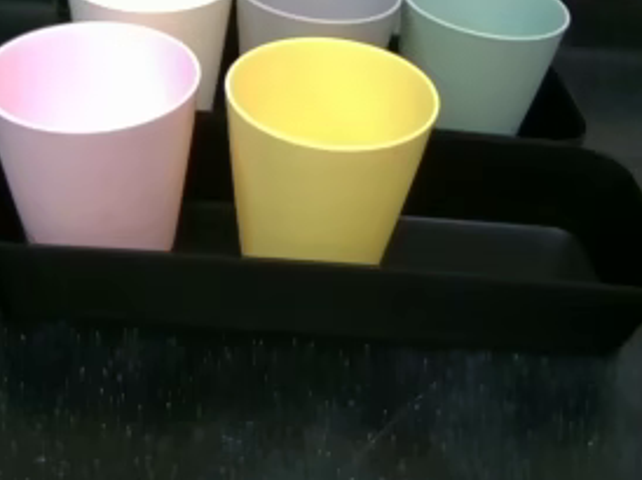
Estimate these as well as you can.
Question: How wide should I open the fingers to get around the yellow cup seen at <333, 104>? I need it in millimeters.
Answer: 61

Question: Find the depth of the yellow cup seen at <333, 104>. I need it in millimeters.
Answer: 297

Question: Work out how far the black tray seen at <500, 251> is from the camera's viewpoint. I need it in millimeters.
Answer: 326

